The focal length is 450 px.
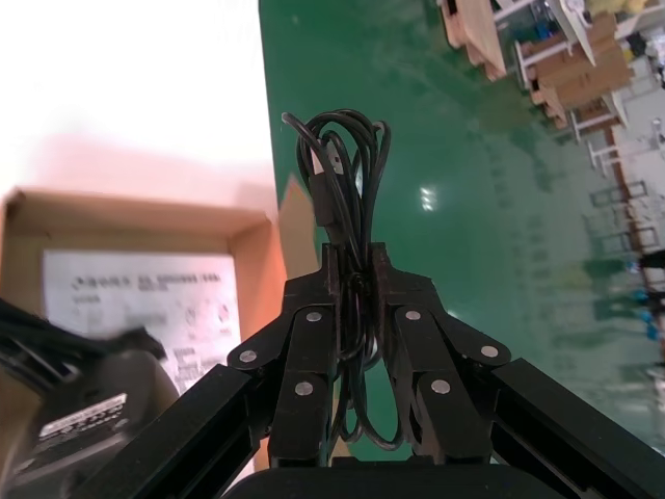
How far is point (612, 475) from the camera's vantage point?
0.073 metres

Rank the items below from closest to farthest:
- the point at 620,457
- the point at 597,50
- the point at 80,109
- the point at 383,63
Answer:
the point at 620,457 < the point at 80,109 < the point at 383,63 < the point at 597,50

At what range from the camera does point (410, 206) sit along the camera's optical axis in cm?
214.1

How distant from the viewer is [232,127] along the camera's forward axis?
17.63 inches

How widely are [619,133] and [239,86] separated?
5.790 m

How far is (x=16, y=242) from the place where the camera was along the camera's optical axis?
0.904 feet

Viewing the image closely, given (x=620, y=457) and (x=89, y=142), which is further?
(x=89, y=142)

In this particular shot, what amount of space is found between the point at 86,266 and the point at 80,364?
7.7 centimetres

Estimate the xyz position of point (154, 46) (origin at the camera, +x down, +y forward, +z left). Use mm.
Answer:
(-180, 398, 157)

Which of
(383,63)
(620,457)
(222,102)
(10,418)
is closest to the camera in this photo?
(620,457)

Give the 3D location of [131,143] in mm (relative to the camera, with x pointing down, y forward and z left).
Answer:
(-85, 362, 162)

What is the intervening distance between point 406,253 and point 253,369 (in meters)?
1.953

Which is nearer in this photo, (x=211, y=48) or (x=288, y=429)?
(x=288, y=429)

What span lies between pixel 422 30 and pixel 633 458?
115.56 inches

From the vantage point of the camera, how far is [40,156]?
0.310m

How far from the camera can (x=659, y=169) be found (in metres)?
4.896

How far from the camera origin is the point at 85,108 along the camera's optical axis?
341 mm

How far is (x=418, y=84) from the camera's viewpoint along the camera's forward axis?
8.071 ft

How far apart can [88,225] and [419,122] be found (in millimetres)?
2255

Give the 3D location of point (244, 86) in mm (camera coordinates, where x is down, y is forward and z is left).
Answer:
(-169, 471, 91)

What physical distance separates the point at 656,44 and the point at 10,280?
19.951ft

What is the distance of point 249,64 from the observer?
1.591 feet

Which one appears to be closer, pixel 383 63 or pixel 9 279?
pixel 9 279
